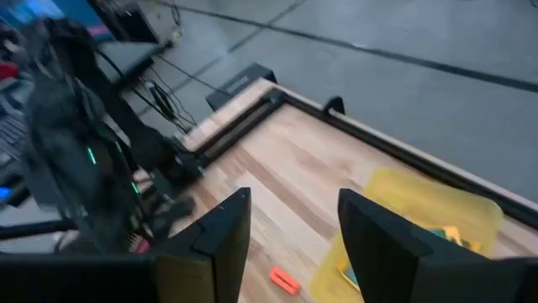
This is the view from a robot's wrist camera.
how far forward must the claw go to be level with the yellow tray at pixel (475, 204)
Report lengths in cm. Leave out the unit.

27.4

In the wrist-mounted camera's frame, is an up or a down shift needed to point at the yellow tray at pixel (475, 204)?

down

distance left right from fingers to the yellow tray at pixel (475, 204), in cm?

31.2 right

